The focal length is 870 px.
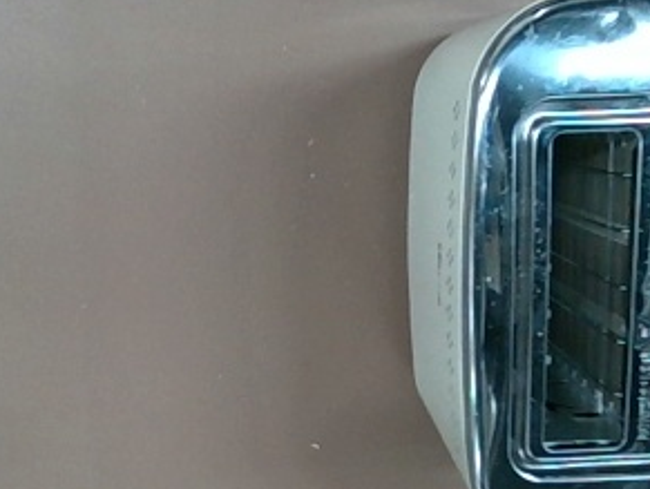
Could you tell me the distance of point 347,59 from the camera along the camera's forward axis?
0.529m

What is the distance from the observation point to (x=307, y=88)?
1.737ft

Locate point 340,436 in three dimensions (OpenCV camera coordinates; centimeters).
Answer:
(0.9, 12.6, 56.3)

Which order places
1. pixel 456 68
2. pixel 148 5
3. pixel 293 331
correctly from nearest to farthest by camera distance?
pixel 456 68
pixel 148 5
pixel 293 331

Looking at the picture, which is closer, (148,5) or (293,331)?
(148,5)

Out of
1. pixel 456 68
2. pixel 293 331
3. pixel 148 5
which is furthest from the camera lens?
pixel 293 331

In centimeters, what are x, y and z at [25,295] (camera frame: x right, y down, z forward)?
(-19.0, 3.3, 53.4)

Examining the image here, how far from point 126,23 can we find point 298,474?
12.02 inches

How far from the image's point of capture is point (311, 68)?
528 millimetres

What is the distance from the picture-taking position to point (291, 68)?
52.7 centimetres

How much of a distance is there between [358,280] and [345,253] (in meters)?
0.019

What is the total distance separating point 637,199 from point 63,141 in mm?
330

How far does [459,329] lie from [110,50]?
0.278 m

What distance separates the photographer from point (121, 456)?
554mm

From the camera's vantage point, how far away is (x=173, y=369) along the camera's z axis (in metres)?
0.549

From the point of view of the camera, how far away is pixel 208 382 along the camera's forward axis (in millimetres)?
552

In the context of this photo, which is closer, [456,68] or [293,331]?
[456,68]

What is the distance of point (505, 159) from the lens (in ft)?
1.191

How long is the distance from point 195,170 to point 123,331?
0.112 meters

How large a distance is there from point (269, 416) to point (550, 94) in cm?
29.2

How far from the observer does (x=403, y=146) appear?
1.769 ft

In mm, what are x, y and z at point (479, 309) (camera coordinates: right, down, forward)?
(65, 28, 373)
